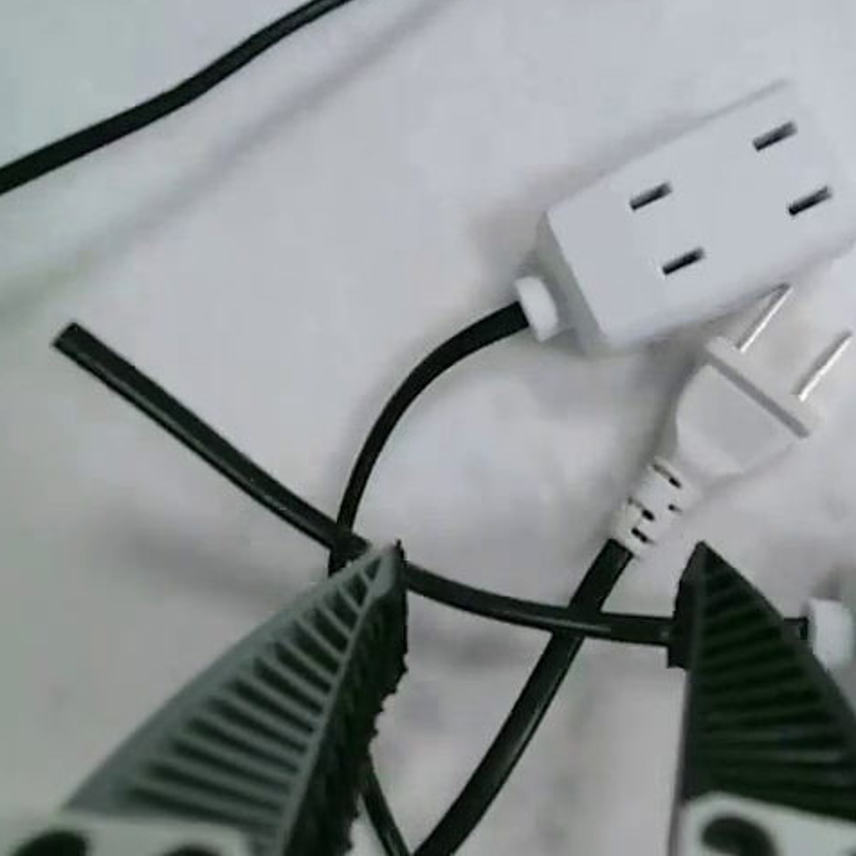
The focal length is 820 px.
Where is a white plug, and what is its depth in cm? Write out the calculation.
Pixel: (737, 206)
Opposite edges: (639, 158), (722, 315)
Span in pixels = sqrt((722 - 639)^2 + (315 - 158)^2) = 178 px
True span: about 2.7 cm
Depth = focal length * true span / span in pixels = 820 * 2.7 / 178 = 12.4 cm
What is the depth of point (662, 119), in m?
0.151
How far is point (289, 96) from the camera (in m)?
0.164
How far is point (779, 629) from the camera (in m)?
0.108
